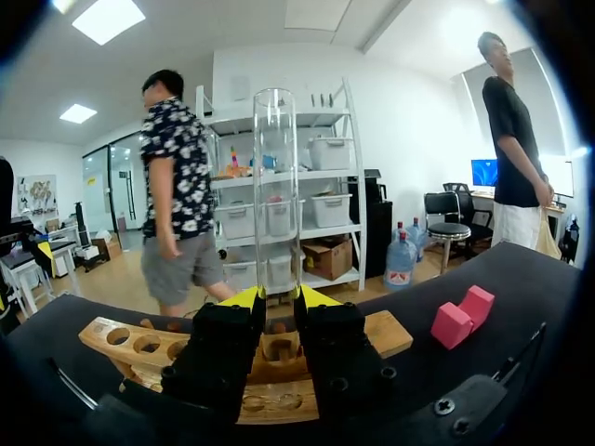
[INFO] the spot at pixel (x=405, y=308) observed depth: 0.2 m
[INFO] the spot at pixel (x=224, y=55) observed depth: 1.5 m
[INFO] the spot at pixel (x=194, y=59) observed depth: 1.6 m
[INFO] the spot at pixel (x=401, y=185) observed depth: 1.8 m
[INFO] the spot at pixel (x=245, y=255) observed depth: 1.5 m
